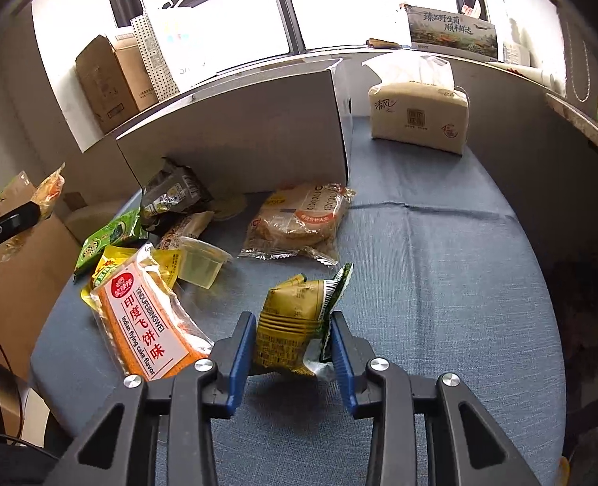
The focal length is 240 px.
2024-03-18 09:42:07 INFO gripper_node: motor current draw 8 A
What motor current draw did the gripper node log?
The gripper node logged a motor current draw of 8 A.

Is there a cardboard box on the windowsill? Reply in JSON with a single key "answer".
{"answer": "yes"}

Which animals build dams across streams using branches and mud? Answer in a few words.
Beavers do.

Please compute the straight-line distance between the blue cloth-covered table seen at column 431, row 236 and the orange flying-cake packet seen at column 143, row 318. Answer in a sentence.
I get 23.0 centimetres.

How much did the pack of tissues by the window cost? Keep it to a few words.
Can't tell from the photo.

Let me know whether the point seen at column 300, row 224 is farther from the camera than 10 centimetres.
yes

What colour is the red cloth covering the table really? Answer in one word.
Blue

